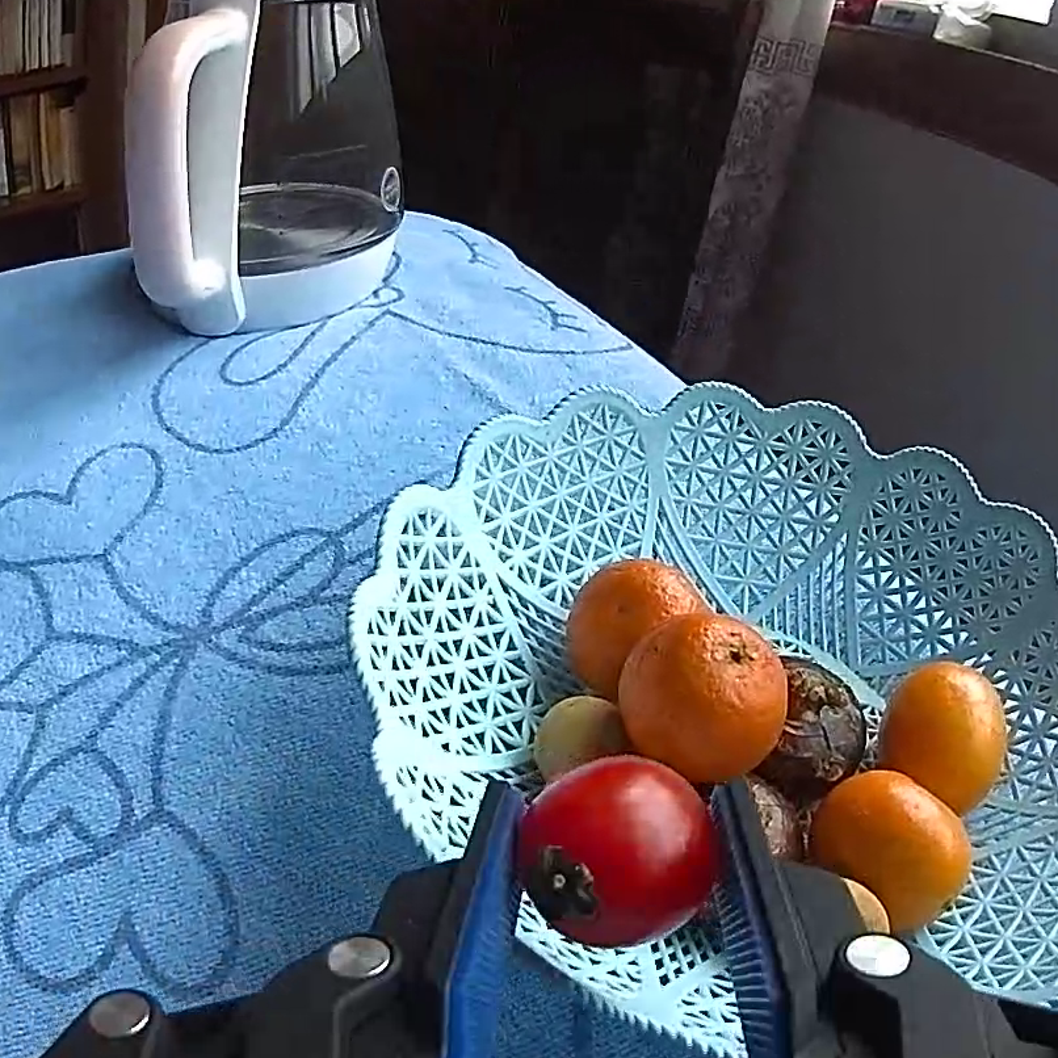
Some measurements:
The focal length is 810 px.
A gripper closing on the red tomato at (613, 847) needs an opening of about 2.8 cm.
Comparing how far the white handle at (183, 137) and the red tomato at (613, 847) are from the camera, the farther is the white handle.
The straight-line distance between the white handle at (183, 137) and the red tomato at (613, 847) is 30.7 cm.
